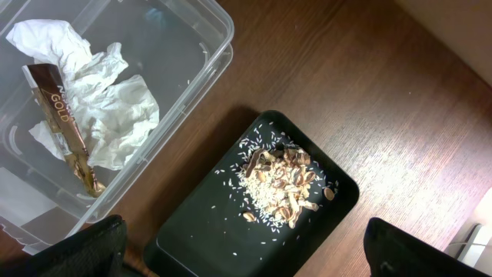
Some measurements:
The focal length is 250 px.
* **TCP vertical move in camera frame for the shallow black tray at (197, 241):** down
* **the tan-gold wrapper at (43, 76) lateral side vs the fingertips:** left
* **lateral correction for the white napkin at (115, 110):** left
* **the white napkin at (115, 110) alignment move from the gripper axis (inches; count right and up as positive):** -6.7, -1.2
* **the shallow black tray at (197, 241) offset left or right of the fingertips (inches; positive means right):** -2.8
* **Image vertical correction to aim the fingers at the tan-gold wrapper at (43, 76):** up
